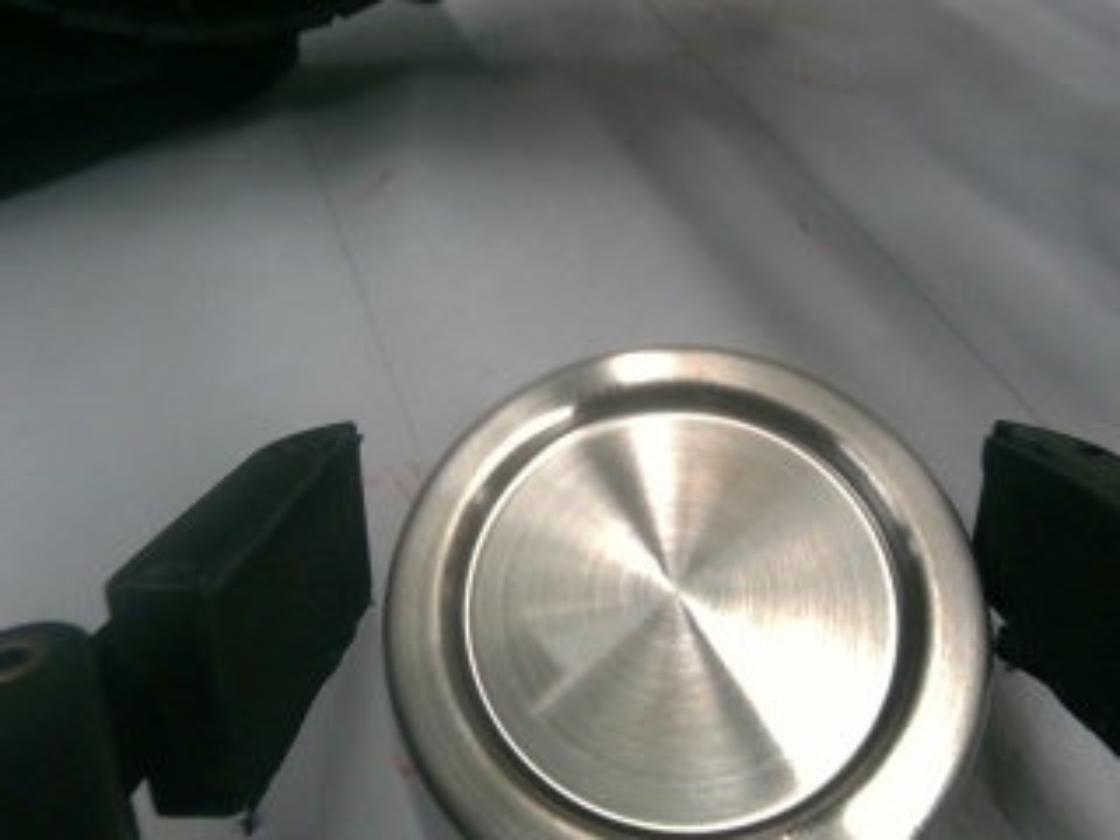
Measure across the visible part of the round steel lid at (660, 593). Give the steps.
True span ≈ 6.2 cm
Endpoints: (389, 596), (977, 591)
Span in pixels = √((977 − 389)² + (596 − 591)²) = 588 px
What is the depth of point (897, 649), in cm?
8.5
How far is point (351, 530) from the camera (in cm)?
8.6
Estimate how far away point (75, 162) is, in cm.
17.7
